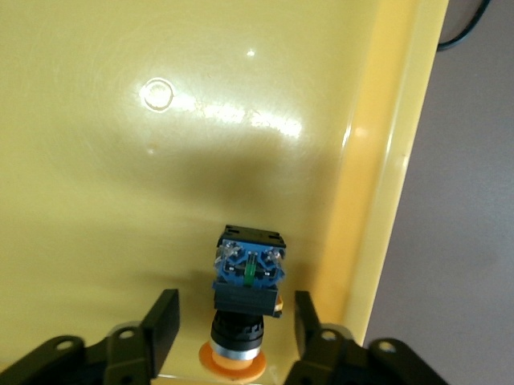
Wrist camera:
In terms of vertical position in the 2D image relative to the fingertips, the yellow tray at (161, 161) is further up.
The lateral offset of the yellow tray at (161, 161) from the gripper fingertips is 4 centimetres left.
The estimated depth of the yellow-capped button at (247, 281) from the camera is 16 centimetres.
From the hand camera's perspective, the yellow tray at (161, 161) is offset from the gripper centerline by 8 centimetres up.
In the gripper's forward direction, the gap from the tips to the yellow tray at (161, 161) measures 2 centimetres.
